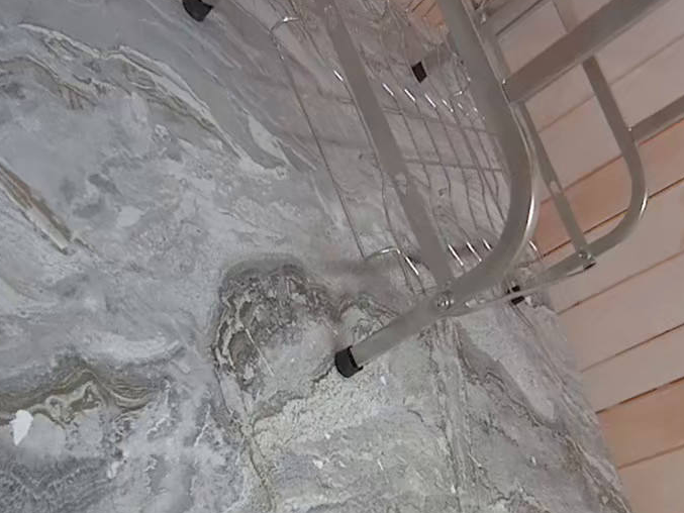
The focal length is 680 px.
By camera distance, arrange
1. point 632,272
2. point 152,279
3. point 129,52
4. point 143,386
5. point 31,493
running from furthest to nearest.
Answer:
point 632,272 → point 129,52 → point 152,279 → point 143,386 → point 31,493

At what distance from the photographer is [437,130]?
27.35 inches

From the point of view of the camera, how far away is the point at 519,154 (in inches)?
13.21

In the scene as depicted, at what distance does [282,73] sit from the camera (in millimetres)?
508

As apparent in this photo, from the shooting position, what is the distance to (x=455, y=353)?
1.711 feet

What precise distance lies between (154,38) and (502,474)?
36.2cm

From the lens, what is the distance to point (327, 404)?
1.243ft

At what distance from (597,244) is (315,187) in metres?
0.283

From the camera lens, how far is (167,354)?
0.310 metres

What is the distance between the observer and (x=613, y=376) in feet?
2.529

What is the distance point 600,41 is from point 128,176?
0.743 ft

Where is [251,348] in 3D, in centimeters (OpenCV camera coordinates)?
(-4.8, 4.7, 35.4)

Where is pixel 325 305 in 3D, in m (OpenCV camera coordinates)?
(-0.010, 0.031, 0.422)

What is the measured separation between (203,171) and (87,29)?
8.4 centimetres

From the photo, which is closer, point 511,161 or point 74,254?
point 74,254

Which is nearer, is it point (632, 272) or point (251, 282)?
point (251, 282)

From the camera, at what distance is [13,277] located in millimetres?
272
